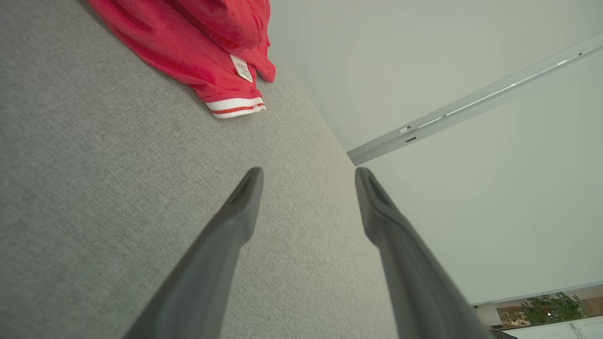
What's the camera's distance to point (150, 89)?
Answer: ~18.0 cm
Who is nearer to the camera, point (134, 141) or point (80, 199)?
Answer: point (80, 199)
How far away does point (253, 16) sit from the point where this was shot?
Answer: ~19.0 cm
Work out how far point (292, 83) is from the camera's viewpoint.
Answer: ~42.1 cm
